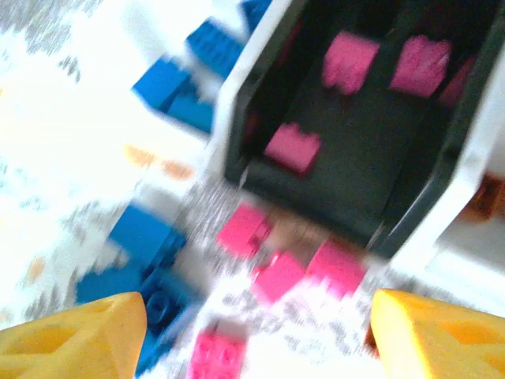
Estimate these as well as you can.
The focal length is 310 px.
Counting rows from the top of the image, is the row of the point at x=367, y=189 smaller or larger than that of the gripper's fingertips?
smaller

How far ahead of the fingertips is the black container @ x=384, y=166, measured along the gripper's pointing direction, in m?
0.145

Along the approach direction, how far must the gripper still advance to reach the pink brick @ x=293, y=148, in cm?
13.3

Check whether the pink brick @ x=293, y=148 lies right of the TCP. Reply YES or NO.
YES

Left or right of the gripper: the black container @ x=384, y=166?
right

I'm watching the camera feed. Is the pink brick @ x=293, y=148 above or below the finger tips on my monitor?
above

